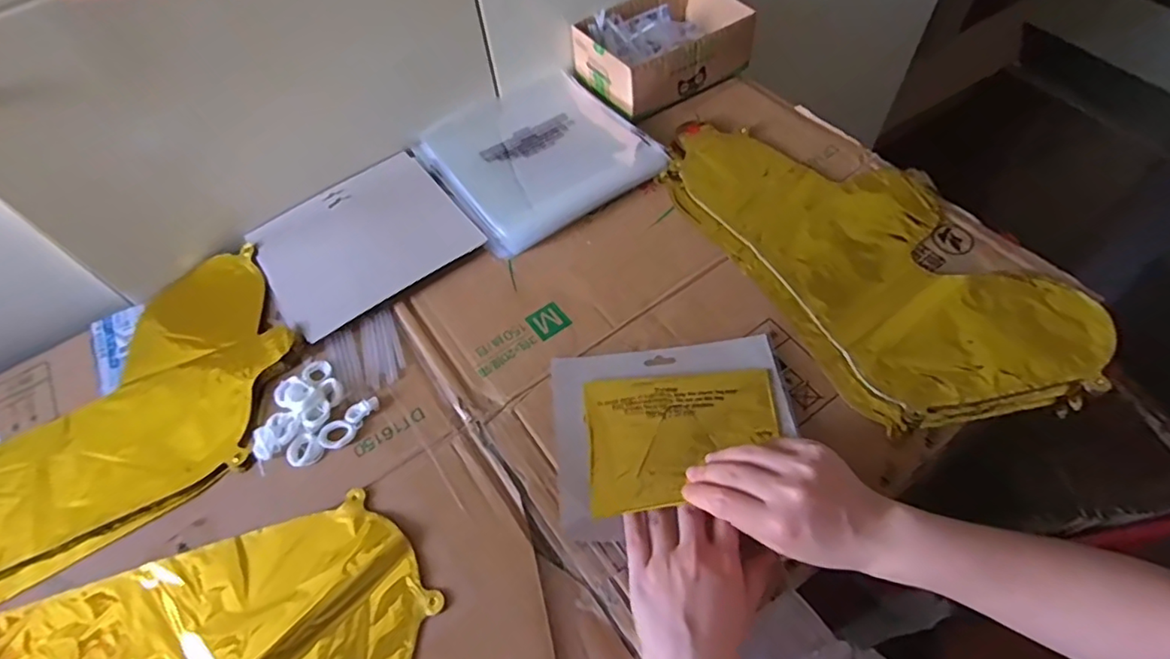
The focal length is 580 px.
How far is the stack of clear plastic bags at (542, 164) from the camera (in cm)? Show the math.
Endpoints: (414, 148), (668, 159)
Actual span ~ 28.5 cm
Span in pixels = sqrt((668 - 414)**2 + (159 - 148)**2) = 254 px
Distance from the camera = focal length * actual span / span in pixels = 580 * 28.5 / 254 = 65.1 cm
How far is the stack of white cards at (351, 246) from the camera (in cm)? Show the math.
Endpoints: (272, 303), (452, 199)
Actual span ~ 21.5 cm
Span in pixels = sqrt((452 - 272)**2 + (303 - 199)**2) = 208 px
Distance from the camera = focal length * actual span / span in pixels = 580 * 21.5 / 208 = 60.0 cm
